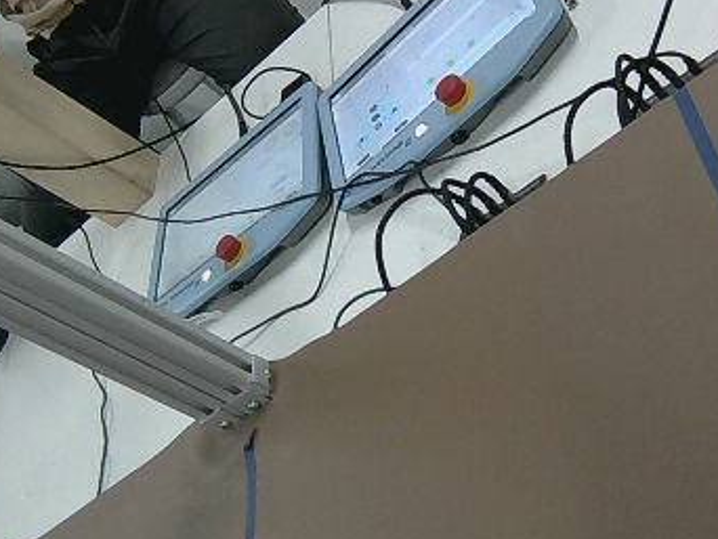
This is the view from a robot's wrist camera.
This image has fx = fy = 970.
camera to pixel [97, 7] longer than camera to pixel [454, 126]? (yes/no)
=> yes
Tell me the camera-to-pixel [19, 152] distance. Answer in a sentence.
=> Looking through the camera, pixel [19, 152] is about 1.36 meters away.
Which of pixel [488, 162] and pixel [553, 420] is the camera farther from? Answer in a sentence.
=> Comparing how far pixel [488, 162] and pixel [553, 420] are from the camera, the farther is pixel [488, 162].
